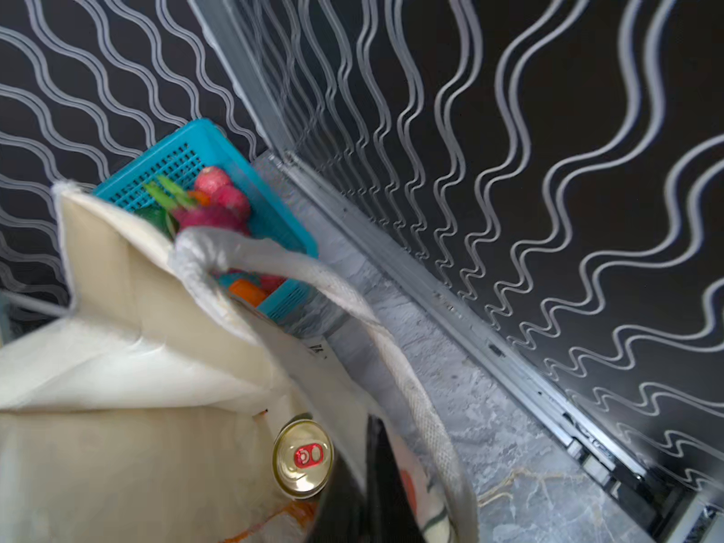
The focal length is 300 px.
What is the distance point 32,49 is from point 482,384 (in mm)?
636

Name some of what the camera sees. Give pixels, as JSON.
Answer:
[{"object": "white handle", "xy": [320, 277]}]

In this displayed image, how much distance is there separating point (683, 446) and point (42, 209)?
770 mm

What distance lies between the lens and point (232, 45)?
1.461ft

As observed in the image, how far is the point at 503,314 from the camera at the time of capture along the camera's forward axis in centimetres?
34.0

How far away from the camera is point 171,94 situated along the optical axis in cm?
45.5

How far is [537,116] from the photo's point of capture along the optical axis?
14.6 centimetres

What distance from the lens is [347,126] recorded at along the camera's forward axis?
1.107 feet

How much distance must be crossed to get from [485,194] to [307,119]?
31.7cm

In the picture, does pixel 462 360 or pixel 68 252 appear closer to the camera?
pixel 68 252

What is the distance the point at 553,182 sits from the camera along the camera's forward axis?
0.164 meters

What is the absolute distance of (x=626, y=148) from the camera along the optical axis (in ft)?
0.408

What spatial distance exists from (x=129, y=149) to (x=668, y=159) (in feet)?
1.987

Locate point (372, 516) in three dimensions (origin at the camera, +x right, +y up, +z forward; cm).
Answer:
(0.2, -4.6, 6.2)

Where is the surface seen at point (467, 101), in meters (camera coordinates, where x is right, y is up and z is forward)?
(0.061, 0.093, 0.173)

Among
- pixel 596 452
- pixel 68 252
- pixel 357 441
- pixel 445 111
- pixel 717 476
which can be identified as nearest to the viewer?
pixel 357 441

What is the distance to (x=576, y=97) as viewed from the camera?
126 millimetres
